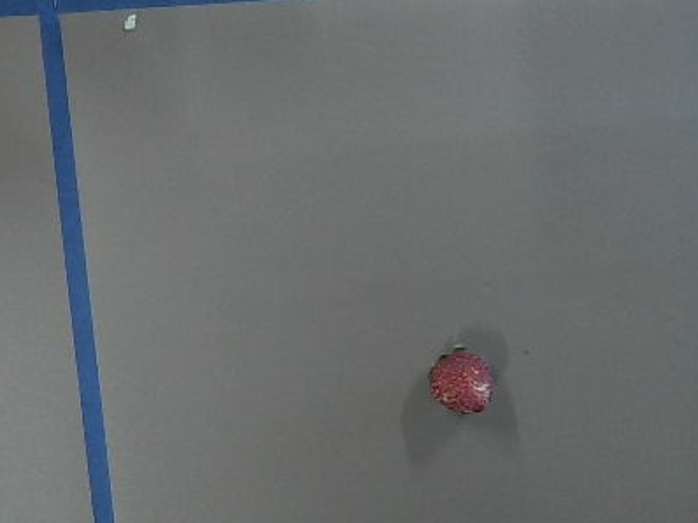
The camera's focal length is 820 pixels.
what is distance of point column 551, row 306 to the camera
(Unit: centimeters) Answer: 43.2
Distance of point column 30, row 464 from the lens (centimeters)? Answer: 38.2
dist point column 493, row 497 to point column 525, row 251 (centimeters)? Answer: 12.9
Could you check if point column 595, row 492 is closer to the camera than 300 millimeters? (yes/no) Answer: no
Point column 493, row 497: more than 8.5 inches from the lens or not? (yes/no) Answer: yes
